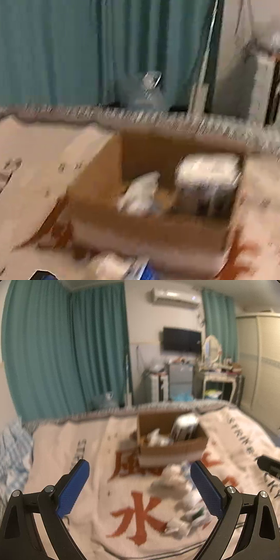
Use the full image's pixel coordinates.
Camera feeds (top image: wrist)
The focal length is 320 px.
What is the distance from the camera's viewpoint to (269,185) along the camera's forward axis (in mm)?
547

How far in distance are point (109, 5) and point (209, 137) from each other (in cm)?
184.5

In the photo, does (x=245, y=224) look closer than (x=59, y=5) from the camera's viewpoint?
Yes

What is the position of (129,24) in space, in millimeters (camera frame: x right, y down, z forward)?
(-101, -868, 2274)

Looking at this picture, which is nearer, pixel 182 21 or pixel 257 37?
pixel 257 37

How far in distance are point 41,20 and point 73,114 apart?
1.074m

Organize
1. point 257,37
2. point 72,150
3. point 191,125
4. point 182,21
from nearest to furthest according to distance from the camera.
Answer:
point 72,150
point 191,125
point 257,37
point 182,21

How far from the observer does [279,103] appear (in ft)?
5.792

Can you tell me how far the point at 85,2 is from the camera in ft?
6.748

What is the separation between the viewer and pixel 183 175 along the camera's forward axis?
41.3cm

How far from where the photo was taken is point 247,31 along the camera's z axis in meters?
2.023

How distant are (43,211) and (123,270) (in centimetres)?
24.5

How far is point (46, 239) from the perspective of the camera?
0.477 meters

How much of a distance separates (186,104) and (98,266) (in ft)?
7.096

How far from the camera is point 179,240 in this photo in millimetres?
363

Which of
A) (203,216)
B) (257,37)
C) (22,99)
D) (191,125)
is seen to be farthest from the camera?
(257,37)

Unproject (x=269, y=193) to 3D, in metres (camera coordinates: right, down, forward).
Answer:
(0.232, 0.094, 0.529)

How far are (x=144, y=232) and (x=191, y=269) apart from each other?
0.084 m

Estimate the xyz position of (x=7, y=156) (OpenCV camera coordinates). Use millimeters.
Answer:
(-303, 29, 675)

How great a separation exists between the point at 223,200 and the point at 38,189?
1.138ft

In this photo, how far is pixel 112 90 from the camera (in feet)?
8.287

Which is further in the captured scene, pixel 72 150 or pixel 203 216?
pixel 72 150

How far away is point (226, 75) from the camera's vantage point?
2205mm
